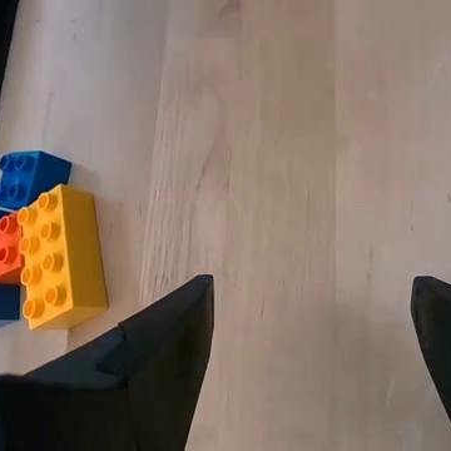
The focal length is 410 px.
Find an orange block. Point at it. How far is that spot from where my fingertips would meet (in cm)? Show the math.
Where the fingertips would meet: pixel (315, 300), depth ≈ 11.0 cm
Orange block: pixel (0, 262), depth ≈ 20.3 cm
Forward = object depth − fingertip depth = 20.3 − 11.0 = 9.3 cm
Right of the fingertips ≈ -15.0 cm
Down from the fingertips ≈ -0.2 cm
Total distance = √(forward² + right² + down²) = √(9.3² + (-15.0)² + (-0.2)²) = 17.7 cm
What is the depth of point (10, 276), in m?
0.210
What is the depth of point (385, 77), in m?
0.146
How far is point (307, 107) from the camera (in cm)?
16.0
